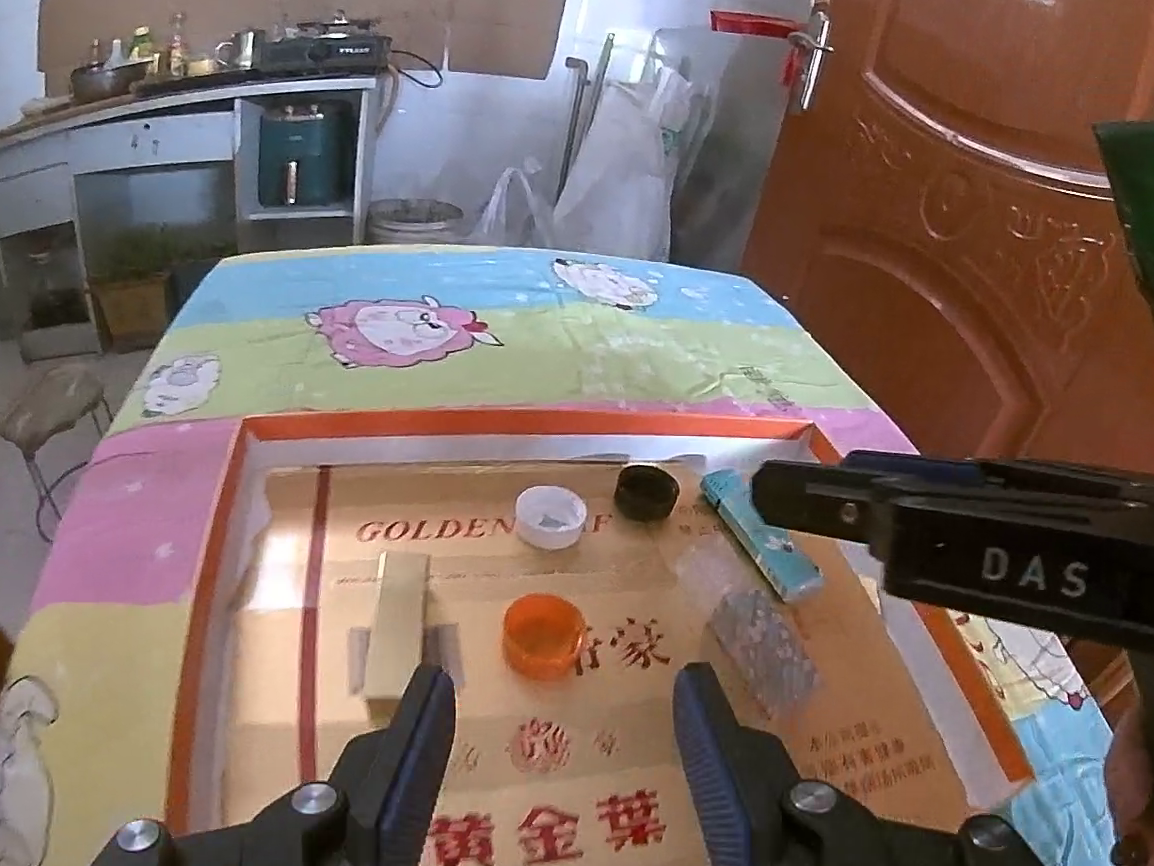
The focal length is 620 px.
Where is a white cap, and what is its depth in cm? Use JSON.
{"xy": [549, 514], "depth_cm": 26.5}
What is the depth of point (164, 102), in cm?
95.9
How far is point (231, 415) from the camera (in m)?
0.299
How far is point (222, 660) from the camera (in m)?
0.192
